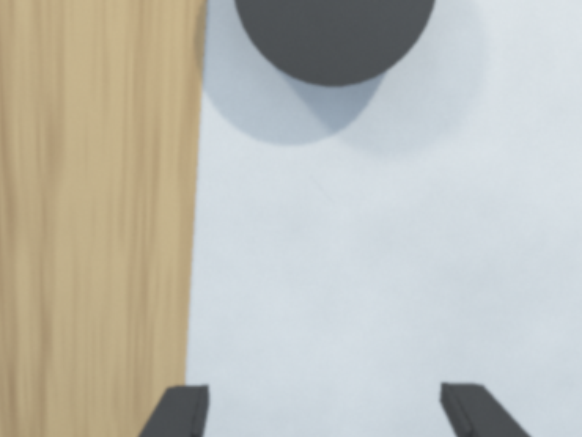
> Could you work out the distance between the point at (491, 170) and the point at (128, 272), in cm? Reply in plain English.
From the point at (491, 170) to the point at (128, 272) it is 12.5 cm.
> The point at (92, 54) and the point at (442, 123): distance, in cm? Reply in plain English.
Measured point to point, the point at (92, 54) and the point at (442, 123) are 11.0 cm apart.
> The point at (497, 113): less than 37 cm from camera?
Yes.
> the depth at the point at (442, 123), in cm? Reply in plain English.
The point at (442, 123) has a depth from the camera of 19.5 cm.
